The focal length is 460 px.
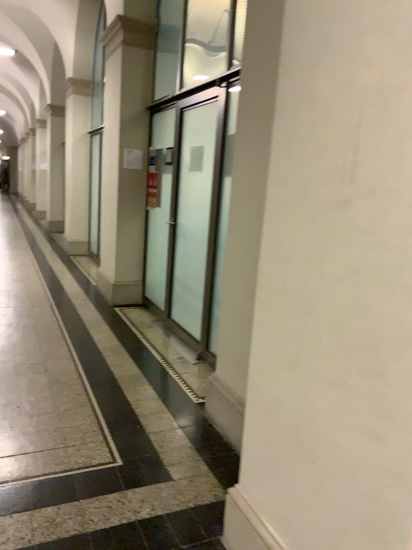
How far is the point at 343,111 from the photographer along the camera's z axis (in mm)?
1215

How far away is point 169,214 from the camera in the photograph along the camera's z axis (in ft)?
15.2

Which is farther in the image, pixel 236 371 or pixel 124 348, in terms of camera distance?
pixel 124 348

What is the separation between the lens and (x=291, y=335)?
1459 mm

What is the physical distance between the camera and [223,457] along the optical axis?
235 cm

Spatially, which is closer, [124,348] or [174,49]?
[124,348]

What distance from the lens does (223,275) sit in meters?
3.42

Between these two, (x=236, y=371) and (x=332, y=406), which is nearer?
(x=332, y=406)

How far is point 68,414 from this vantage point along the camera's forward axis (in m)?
2.65

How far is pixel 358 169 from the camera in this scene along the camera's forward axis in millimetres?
1164

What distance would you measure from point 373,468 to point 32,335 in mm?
3394

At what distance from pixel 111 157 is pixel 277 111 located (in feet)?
12.2

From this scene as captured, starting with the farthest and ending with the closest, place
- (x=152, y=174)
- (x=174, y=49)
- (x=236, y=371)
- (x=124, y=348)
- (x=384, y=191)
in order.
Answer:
1. (x=152, y=174)
2. (x=174, y=49)
3. (x=124, y=348)
4. (x=236, y=371)
5. (x=384, y=191)

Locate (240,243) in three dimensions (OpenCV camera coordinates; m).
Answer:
(0.20, -0.15, 2.55)

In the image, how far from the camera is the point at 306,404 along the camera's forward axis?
1379 millimetres

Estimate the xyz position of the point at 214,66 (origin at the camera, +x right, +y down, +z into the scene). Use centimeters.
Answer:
(8, -178, 400)

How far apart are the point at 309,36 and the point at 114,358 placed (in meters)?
2.77

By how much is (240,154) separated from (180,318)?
2243 mm

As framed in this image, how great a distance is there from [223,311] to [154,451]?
1.15 meters

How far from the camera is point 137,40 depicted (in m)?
4.89

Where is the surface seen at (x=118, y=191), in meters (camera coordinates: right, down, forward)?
(-0.94, -0.84, 4.93)

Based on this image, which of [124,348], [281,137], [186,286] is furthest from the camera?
[186,286]

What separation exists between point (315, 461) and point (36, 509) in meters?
1.25
